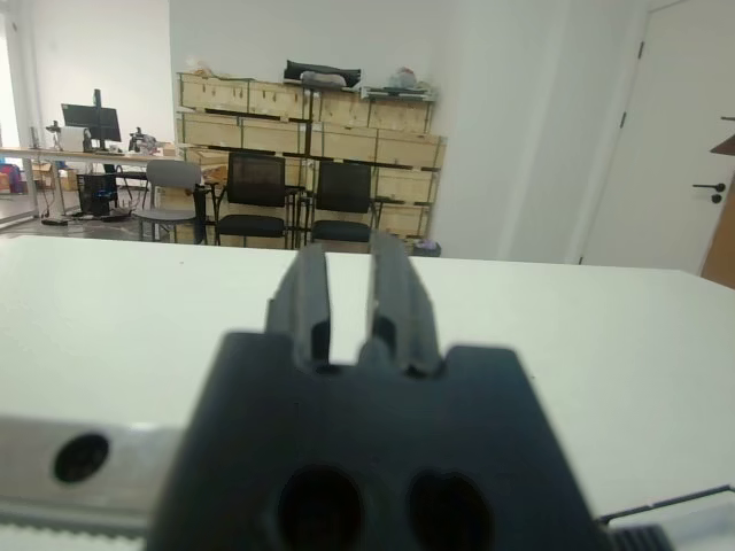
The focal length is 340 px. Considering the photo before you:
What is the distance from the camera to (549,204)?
2327 millimetres

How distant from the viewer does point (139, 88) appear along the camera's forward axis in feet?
12.198

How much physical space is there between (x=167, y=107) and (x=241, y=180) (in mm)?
2125

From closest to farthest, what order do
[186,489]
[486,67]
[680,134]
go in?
[186,489]
[680,134]
[486,67]

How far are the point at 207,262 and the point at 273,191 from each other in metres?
2.114

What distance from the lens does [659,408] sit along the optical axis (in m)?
0.295

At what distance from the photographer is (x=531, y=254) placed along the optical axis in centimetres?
241.4

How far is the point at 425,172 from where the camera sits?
2.732 metres

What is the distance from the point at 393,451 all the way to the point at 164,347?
1.086 ft

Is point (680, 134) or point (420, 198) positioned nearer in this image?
point (680, 134)

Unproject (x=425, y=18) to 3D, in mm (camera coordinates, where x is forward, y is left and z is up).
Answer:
(2684, -621, 2059)

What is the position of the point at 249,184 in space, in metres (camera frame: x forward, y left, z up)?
(2.524, 0.728, 0.694)

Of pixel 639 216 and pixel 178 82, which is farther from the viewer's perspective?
pixel 178 82

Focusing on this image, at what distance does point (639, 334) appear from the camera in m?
0.433

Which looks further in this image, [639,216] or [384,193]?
[384,193]

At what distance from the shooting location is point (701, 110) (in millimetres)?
1598

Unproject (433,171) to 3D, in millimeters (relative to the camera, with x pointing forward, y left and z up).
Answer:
(2720, -691, 849)

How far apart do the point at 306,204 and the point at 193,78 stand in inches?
51.33

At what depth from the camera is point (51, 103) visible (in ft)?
12.517

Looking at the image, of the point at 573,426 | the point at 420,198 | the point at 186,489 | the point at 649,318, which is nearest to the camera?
the point at 186,489

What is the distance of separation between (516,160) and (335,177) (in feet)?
4.267

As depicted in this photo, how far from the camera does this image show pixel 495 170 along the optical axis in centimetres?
244.8

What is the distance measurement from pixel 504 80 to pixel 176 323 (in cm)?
263.2
